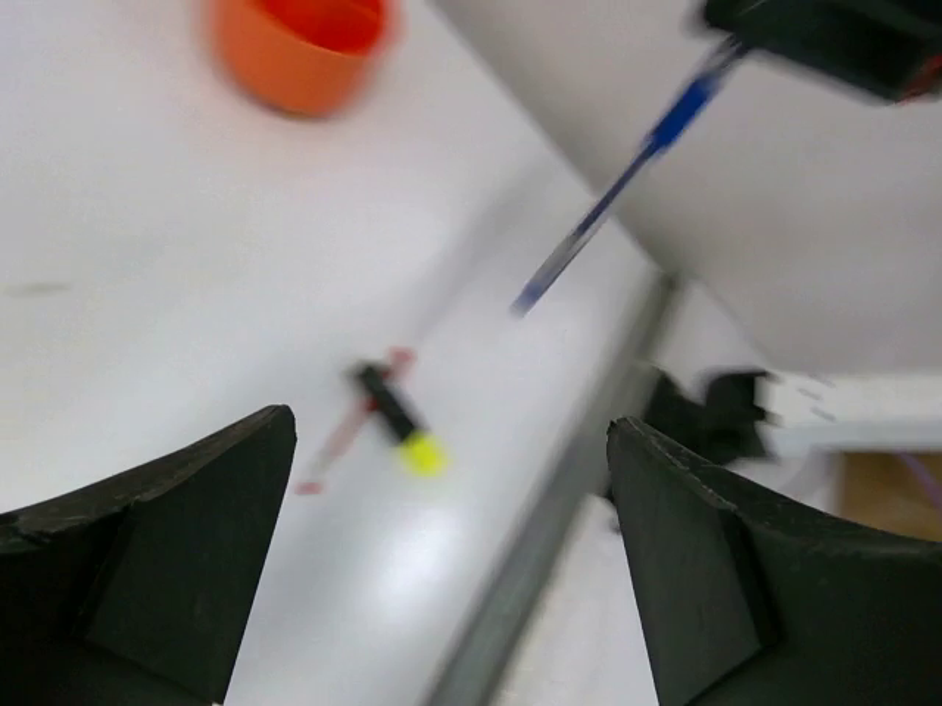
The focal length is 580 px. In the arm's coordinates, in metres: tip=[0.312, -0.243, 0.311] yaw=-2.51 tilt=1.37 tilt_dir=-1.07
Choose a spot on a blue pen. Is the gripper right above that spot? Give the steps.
Blue pen: at (724, 58)
Going straight down, the gripper lands at: (218, 548)
Error right in the image ≈ 0.070 m
Error up in the image ≈ 0.128 m
Image right, in the arm's axes = (cos(yaw), sin(yaw)) = (cos(-2.51), sin(-2.51)) = (-0.807, -0.590)
Image up, in the arm's axes = (-sin(yaw), cos(yaw)) = (0.590, -0.807)
Move = error right · image right + error up · image up = 0.070 · (-0.807, -0.590) + 0.128 · (0.590, -0.807) = (0.019, -0.145) m
New position = tip + move = (0.312, -0.243) + (0.019, -0.145) = (0.331, -0.388) m
Length of the move = √(0.019² + (-0.145)²) = 0.146 m
Lined up (within 0.02 m)? 0.146 ≥ 0.02, so no
